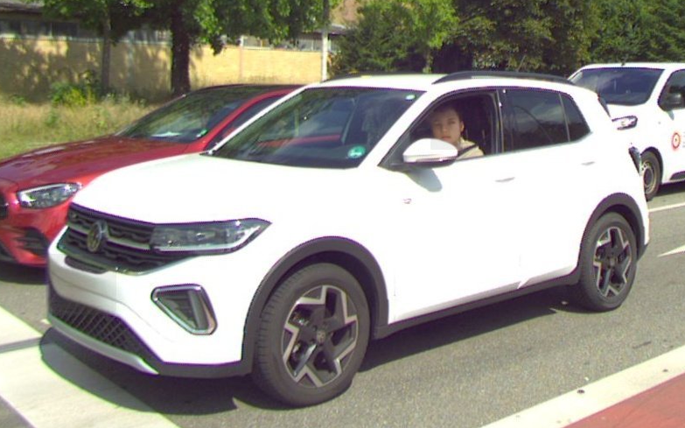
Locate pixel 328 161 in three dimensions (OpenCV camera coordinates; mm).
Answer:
(-65, -267, 4510)

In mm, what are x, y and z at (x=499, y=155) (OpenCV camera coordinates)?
(931, -334, 5087)

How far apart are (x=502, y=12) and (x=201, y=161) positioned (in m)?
29.4

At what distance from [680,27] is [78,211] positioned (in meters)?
42.5

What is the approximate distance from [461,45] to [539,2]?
622cm

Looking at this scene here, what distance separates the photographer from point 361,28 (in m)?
39.2

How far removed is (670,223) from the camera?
934 cm

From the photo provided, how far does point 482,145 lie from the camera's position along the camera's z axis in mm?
5344

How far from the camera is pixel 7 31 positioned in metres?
28.5

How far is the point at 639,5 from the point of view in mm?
44427

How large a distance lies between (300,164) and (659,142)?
327 inches

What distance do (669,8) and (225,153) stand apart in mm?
41498

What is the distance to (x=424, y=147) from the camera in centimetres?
554

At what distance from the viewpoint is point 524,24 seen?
31.8 meters

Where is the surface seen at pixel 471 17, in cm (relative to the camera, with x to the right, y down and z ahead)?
(497, -723, 3259)

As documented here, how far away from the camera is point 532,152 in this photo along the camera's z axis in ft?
17.3

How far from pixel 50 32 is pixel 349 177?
90.0ft

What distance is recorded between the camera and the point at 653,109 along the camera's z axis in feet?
37.3
